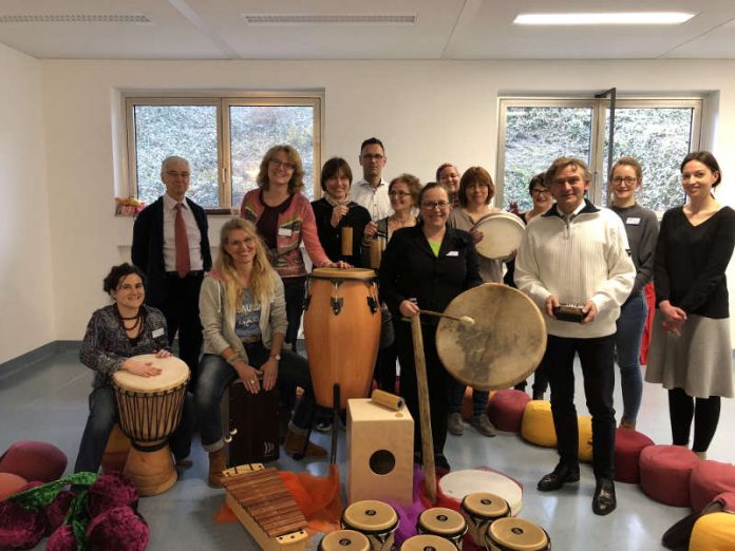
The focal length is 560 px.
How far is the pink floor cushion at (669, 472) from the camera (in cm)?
246.9
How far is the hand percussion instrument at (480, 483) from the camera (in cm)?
242.0
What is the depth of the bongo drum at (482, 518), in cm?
199.1
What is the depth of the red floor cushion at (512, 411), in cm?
326.6
